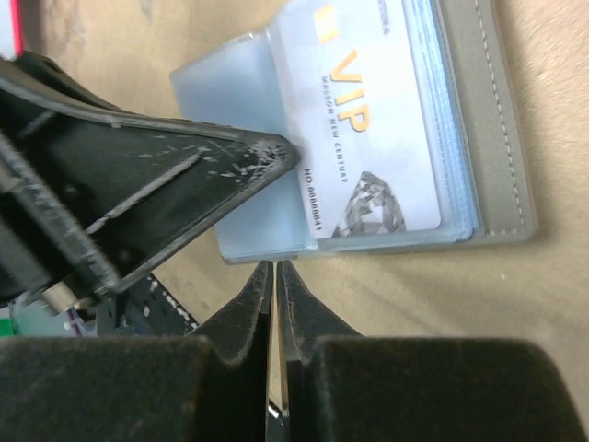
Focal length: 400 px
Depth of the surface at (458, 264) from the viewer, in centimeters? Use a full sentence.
From the viewpoint of this photo, the surface at (458, 264) is 13.5 cm away.
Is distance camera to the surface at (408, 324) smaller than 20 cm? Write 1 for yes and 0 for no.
1
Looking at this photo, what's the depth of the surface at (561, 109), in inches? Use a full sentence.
The surface at (561, 109) lies at roughly 4.3 in from the camera.
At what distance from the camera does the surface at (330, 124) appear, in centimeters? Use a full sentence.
The depth of the surface at (330, 124) is 14.5 cm.
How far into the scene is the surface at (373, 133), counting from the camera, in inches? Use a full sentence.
The surface at (373, 133) has a depth from the camera of 5.3 in.
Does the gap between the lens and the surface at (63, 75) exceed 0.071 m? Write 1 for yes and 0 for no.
1
